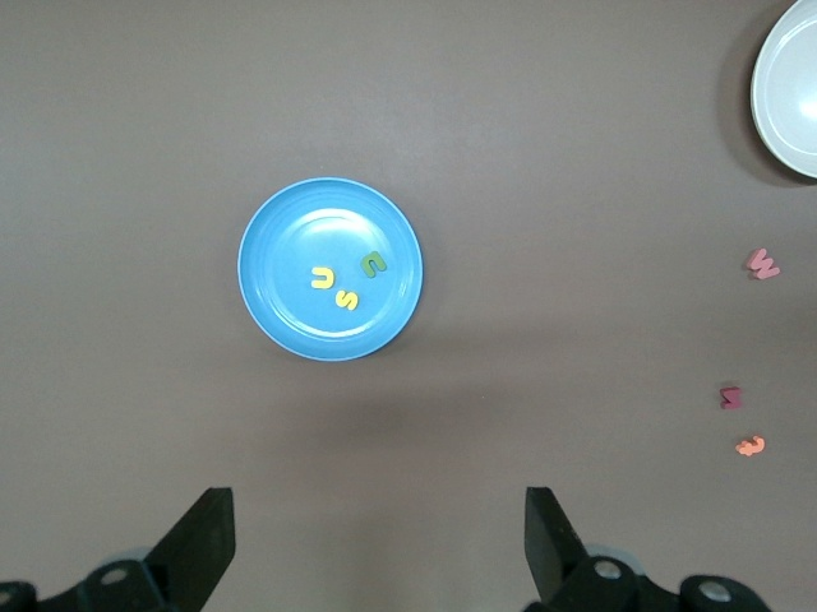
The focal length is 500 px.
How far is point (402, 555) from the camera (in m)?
0.615
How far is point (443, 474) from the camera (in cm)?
59.7
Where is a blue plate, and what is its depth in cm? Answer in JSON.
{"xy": [329, 260], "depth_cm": 54.7}
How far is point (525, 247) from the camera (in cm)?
55.4
